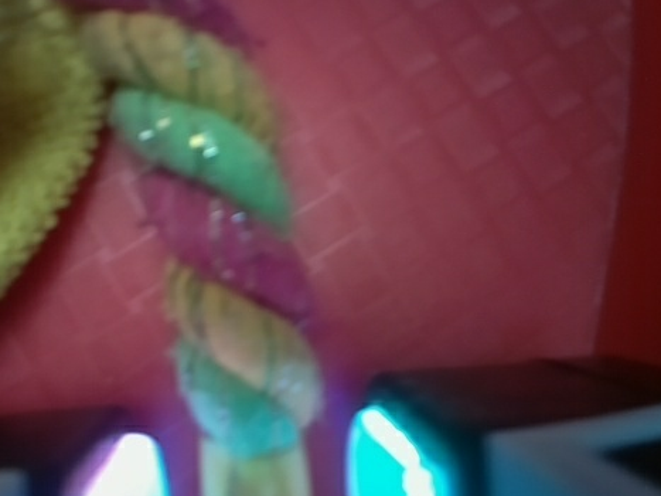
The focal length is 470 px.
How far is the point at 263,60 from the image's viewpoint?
2.69 inches

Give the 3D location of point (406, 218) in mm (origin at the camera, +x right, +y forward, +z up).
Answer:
(11, 70, 4)

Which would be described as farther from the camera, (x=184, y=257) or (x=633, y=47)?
(x=633, y=47)

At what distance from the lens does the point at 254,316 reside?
49 mm

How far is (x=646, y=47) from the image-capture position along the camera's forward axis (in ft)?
0.26

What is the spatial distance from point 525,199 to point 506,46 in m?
0.02

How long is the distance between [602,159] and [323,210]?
0.04m

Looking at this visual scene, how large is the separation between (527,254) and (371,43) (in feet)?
0.13

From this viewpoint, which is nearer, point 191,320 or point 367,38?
point 191,320

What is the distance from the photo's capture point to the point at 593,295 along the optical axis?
7.4cm

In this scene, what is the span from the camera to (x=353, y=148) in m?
0.07

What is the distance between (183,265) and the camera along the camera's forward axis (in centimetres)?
5.0

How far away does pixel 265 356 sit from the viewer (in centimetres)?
4.9

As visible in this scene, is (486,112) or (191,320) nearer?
(191,320)

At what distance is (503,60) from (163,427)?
7.4cm

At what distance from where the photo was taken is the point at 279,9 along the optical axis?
0.07 m

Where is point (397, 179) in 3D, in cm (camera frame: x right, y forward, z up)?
(1.0, 7.0, 1.0)

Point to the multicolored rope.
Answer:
(213, 210)
